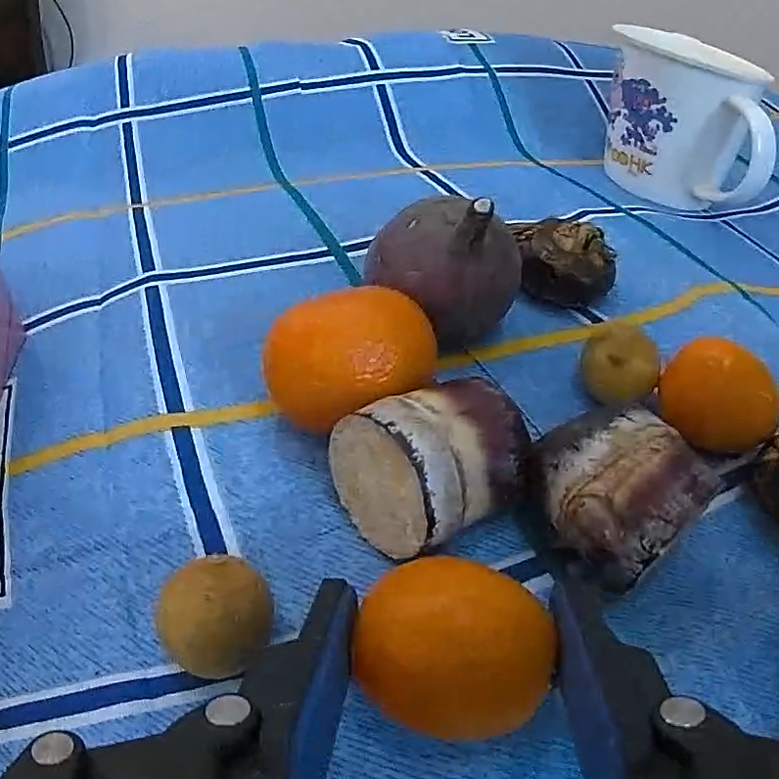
Prompt: If this photo were rotated 180 degrees, would the small orange at (450, 648) end up to the right or left of the small tan round fruit at (216, 604)?
Response: left

Prompt: Turn the photo upside down with a half-turn. Is the small orange at (450, 648) then to the left or right of the small tan round fruit at (216, 604)?
Response: left

